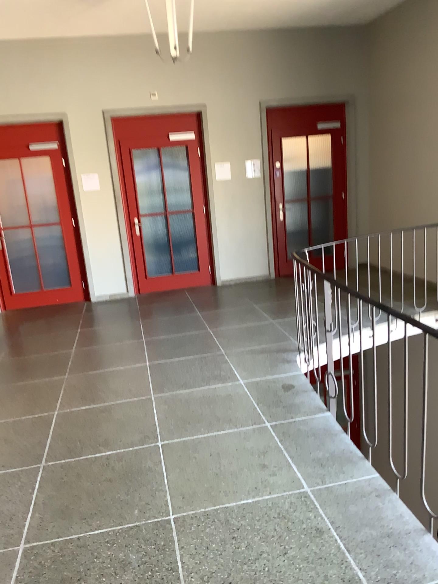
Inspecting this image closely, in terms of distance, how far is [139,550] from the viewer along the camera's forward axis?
2117 millimetres

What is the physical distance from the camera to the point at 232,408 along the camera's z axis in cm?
336

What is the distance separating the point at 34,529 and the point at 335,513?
1420 mm

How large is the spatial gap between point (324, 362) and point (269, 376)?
77 centimetres

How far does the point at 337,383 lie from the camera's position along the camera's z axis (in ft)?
9.95

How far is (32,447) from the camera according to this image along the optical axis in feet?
9.97

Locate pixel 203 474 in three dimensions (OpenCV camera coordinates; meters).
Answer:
(-0.08, 1.02, 2.62)

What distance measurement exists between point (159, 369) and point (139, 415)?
0.81 m

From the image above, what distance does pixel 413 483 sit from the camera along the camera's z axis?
2211mm

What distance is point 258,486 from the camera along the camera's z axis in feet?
8.16

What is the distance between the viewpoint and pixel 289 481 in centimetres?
251

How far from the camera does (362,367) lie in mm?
2605

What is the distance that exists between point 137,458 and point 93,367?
1.62 meters

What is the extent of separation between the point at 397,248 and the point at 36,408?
3.61m

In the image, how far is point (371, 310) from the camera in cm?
250

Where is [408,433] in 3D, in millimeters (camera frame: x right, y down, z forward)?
(857, 666, 2182)

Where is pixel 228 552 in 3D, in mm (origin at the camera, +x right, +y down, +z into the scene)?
(43, 1138, 2070)

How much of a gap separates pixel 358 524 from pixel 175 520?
83cm
